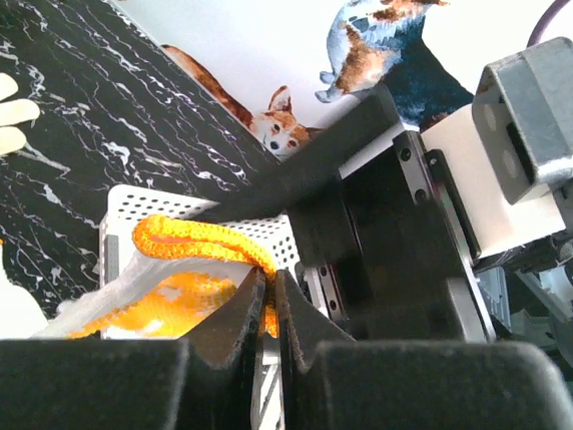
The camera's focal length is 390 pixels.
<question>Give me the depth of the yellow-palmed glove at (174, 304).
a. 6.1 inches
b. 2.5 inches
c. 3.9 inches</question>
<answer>a. 6.1 inches</answer>
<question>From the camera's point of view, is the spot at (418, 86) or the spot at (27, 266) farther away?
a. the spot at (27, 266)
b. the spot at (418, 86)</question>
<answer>b. the spot at (418, 86)</answer>
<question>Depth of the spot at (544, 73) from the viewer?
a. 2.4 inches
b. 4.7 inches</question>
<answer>b. 4.7 inches</answer>
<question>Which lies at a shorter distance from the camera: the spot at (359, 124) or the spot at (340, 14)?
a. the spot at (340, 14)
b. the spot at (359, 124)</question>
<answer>b. the spot at (359, 124)</answer>
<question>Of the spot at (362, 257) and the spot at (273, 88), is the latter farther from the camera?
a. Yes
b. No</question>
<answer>a. Yes</answer>
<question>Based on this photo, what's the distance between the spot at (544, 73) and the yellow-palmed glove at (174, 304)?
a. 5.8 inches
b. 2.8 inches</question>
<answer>a. 5.8 inches</answer>
